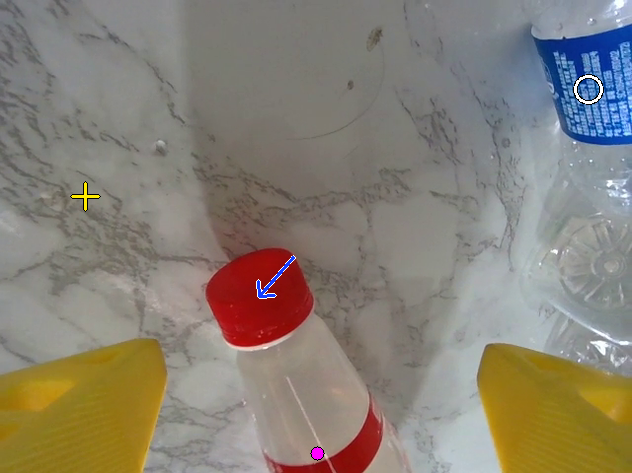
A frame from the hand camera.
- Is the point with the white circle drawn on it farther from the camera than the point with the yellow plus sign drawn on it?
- Yes.
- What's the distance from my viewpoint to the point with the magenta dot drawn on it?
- 123 millimetres.
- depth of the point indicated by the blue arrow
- 110 millimetres.
